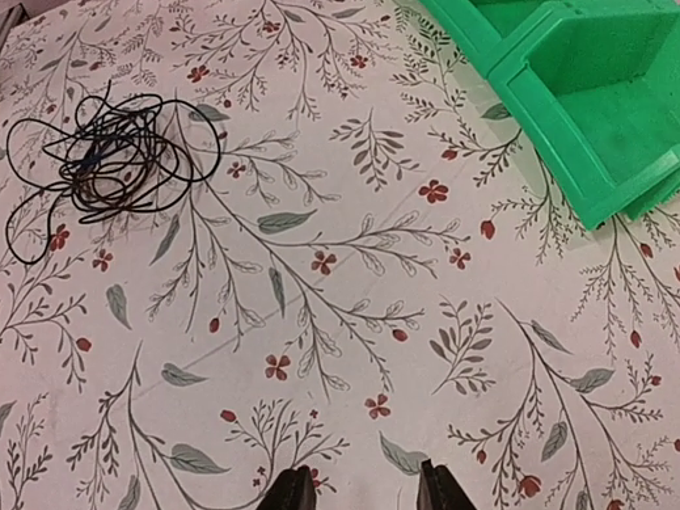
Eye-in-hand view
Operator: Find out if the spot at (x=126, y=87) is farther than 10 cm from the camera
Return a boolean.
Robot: true
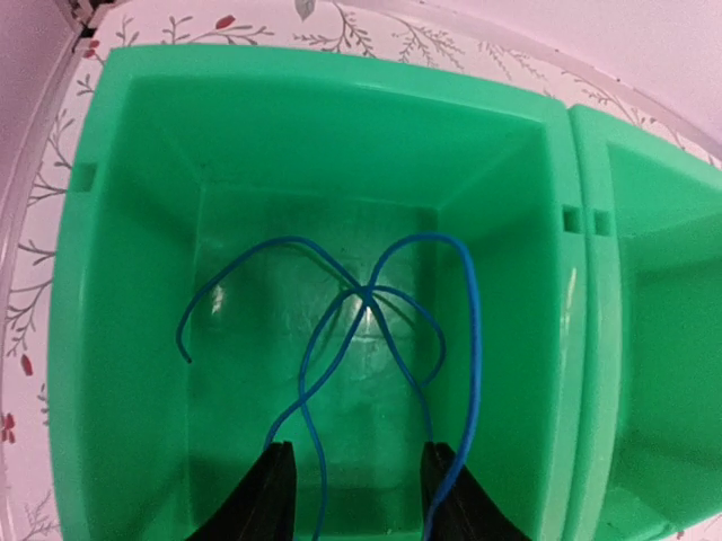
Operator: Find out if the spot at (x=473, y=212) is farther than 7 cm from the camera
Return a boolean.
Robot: true
